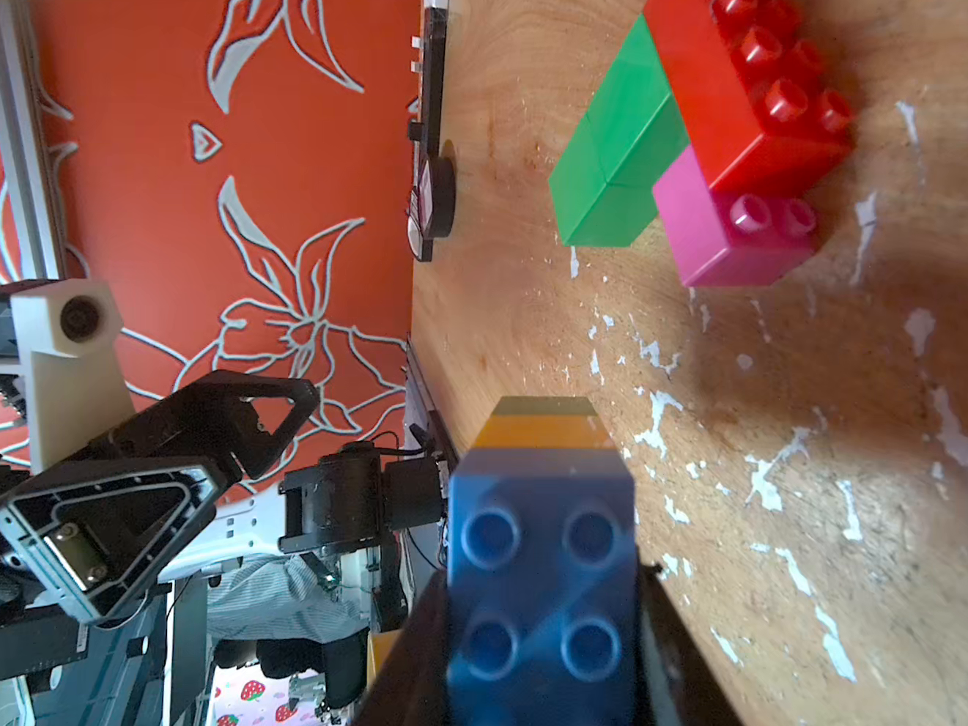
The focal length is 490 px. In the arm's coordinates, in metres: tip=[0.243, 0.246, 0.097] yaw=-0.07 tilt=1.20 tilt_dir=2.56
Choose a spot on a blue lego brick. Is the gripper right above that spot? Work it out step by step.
Blue lego brick: at (540, 677)
Going straight down, the gripper lands at: (831, 531)
Gap right in the picture ~ 0.026 m, after correcting for the viewing angle (in raw pixels, the point is left of the landing spot)
Gap up in the picture ~ 0.005 m, after correcting for the viewing angle (in raw pixels, the point is below the landing spot)
Picture right, in the arm's axes = (cos(yaw), sin(yaw)) = (cos(-0.07), sin(-0.07)) = (0.998, -0.070)
Picture up, in the arm's axes = (-sin(yaw), cos(yaw)) = (0.070, 0.998)
Move = gap right * picture right + gap up * picture up = 0.026 * (0.998, -0.070) + 0.005 * (0.070, 0.998) = (0.026, 0.003) m
New position = tip + move = (0.243, 0.246) + (0.026, 0.003) = (0.269, 0.249) m
Length of the move = sqrt(0.026**2 + 0.003**2) = 0.026 m
Lined up (within 0.02 m)? 0.026 >= 0.02, so no
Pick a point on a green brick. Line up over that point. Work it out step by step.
Green brick: at (633, 115)
Going straight down, the gripper lands at: (831, 531)
Gap right in the picture ~ -0.046 m
Gap up in the picture ~ 0.111 m
Picture right, in the arm's axes = (cos(yaw), sin(yaw)) = (cos(-0.07), sin(-0.07)) = (0.998, -0.070)
Picture up, in the arm's axes = (-sin(yaw), cos(yaw)) = (0.070, 0.998)
Move = gap right * picture right + gap up * picture up = -0.046 * (0.998, -0.070) + 0.111 * (0.070, 0.998) = (-0.038, 0.114) m
New position = tip + move = (0.243, 0.246) + (-0.038, 0.114) = (0.205, 0.360) m
Length of the move = sqrt((-0.038)**2 + 0.114**2) = 0.120 m
Lined up before moving (within 0.02 m)? 0.120 >= 0.02, so no
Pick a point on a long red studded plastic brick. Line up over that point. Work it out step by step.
Long red studded plastic brick: at (770, 127)
Going straight down, the gripper lands at: (831, 531)
Gap right in the picture ~ 0.004 m
Gap up in the picture ~ 0.091 m
Picture right, in the arm's axes = (cos(yaw), sin(yaw)) = (cos(-0.07), sin(-0.07)) = (0.998, -0.070)
Picture up, in the arm's axes = (-sin(yaw), cos(yaw)) = (0.070, 0.998)
Move = gap right * picture right + gap up * picture up = 0.004 * (0.998, -0.070) + 0.091 * (0.070, 0.998) = (0.010, 0.091) m
New position = tip + move = (0.243, 0.246) + (0.010, 0.091) = (0.253, 0.337) m
Length of the move = sqrt(0.010**2 + 0.091**2) = 0.092 m
Lined up before moving (within 0.02 m)? 0.092 >= 0.02, so no
